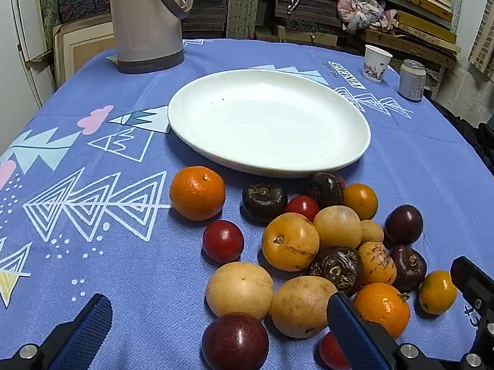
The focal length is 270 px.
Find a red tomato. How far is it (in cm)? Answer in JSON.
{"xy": [222, 241], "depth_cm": 19.3}
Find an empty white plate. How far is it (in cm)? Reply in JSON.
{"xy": [269, 125], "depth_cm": 32.7}
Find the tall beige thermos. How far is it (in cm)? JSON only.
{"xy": [148, 0], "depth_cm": 36.8}
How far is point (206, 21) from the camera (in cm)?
116.7
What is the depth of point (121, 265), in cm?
20.4
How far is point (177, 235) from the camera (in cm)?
22.5
